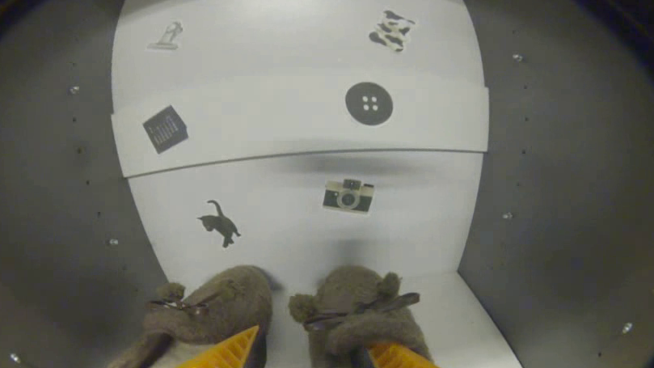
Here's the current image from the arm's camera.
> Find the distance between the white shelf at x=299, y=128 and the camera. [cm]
19.7 centimeters
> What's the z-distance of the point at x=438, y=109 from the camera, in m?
0.201 meters
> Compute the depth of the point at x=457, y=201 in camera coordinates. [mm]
233 millimeters
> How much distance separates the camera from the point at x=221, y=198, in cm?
21.0 centimeters
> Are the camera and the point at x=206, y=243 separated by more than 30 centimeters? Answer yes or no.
no
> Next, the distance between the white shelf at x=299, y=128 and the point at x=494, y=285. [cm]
24.2 centimeters
